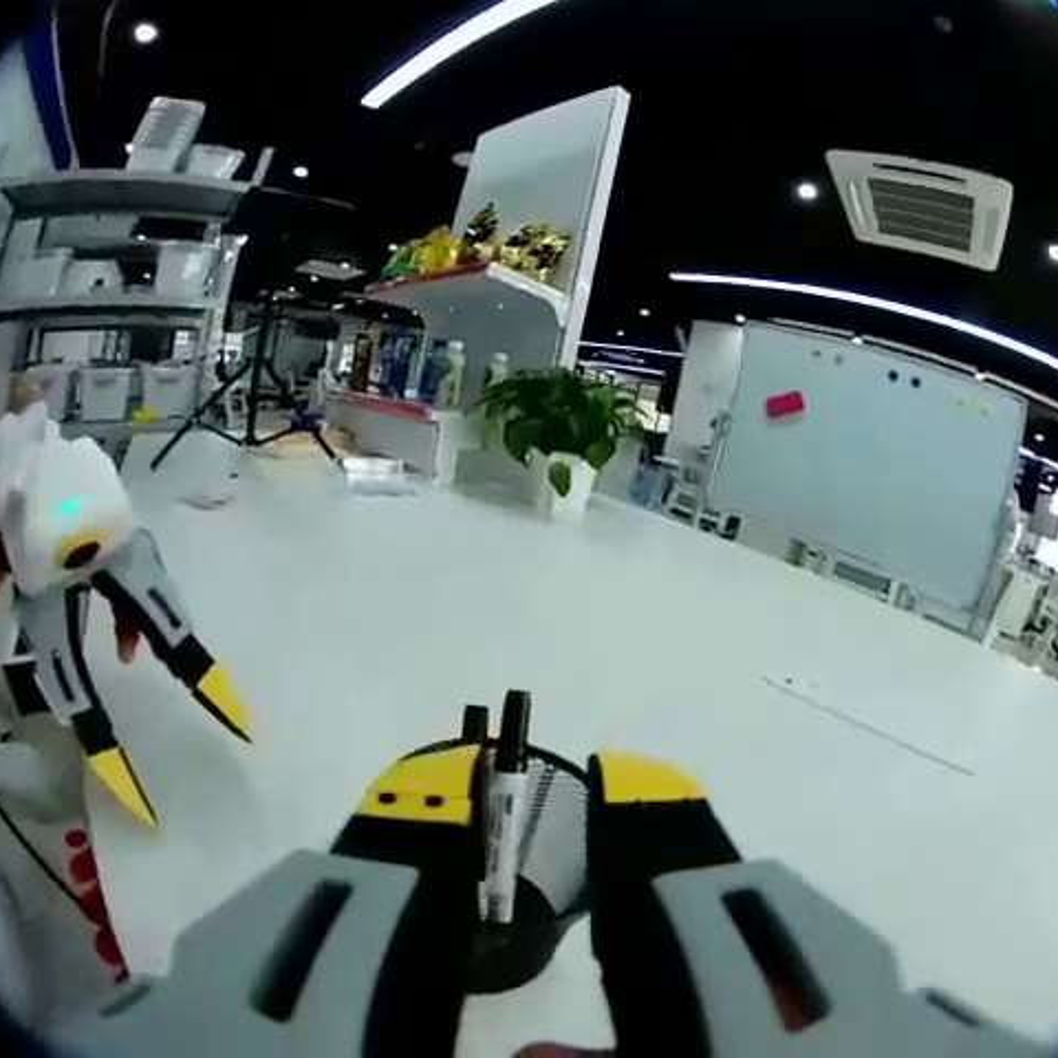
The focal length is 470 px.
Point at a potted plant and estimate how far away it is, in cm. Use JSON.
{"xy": [560, 424], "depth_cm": 87.8}
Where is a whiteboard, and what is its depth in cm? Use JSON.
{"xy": [889, 474], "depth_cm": 96.8}
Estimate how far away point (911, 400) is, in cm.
89.9
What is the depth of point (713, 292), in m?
4.37
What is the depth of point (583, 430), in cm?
88.6
